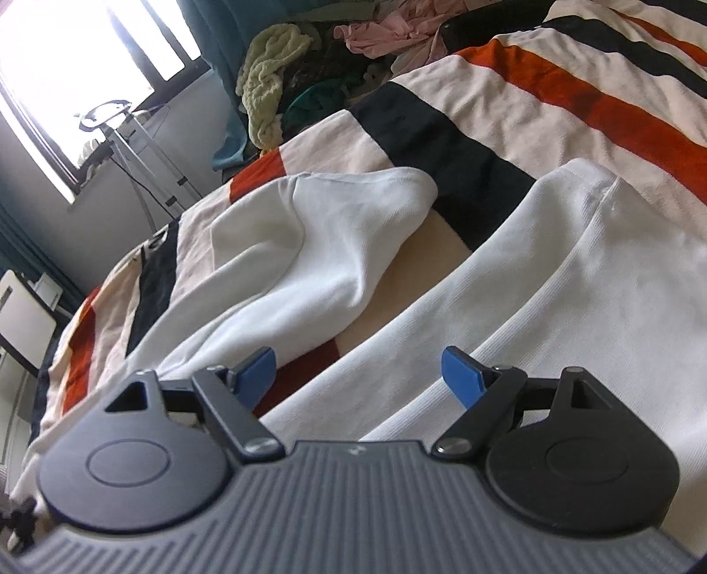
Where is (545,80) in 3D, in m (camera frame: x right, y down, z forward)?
(0.229, -0.241, 0.305)

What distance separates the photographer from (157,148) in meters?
1.189

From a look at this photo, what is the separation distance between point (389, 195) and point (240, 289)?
0.151m

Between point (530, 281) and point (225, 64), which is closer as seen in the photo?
point (530, 281)

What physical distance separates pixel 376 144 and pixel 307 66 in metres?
0.833

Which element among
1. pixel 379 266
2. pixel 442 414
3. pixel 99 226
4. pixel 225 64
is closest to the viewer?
pixel 442 414

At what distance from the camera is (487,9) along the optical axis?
0.704 m

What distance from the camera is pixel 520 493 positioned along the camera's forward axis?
0.040 metres

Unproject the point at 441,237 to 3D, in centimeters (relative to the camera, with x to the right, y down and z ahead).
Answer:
(6.1, -2.8, 23.9)

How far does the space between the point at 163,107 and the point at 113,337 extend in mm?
1272

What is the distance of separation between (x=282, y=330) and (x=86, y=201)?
1712mm

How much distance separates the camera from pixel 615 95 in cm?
24.6

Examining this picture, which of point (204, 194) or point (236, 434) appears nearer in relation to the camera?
point (236, 434)

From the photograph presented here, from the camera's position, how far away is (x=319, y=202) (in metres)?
0.257

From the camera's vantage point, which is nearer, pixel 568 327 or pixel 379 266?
pixel 568 327

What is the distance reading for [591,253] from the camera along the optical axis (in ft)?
0.532

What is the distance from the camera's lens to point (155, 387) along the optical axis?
72mm

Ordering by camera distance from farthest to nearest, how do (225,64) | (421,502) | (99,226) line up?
(99,226), (225,64), (421,502)

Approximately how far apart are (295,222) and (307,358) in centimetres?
12.5

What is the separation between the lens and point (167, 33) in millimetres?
1028

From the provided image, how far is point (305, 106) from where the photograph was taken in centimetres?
93.7

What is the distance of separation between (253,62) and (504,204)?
1.194 meters

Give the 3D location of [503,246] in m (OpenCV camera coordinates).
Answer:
(0.088, -0.017, 0.187)
